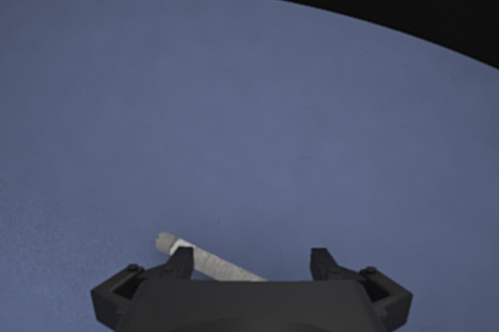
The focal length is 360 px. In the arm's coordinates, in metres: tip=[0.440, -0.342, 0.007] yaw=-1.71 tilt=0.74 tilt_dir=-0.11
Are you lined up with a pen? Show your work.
Pen: at (206, 260)
Spot straight below the gripper: (253, 269)
Offset right in the image ≈ -0.022 m
Offset up in the image ≈ 0.002 m
Image right, in the arm's axes = (cos(yaw), sin(yaw)) = (cos(-1.71), sin(-1.71)) = (-0.139, -0.990)
Image up, in the arm's axes = (-sin(yaw), cos(yaw)) = (0.990, -0.139)
Move = offset right · image right + offset up · image up = -0.022 · (-0.139, -0.990) + 0.002 · (0.990, -0.139) = (0.005, 0.022) m
New position = tip + move = (0.440, -0.342) + (0.005, 0.022) = (0.445, -0.320) m
Length of the move = √(0.005² + 0.022²) = 0.023 m
Lined up (within 0.02 m)? 0.023 ≥ 0.02, so no
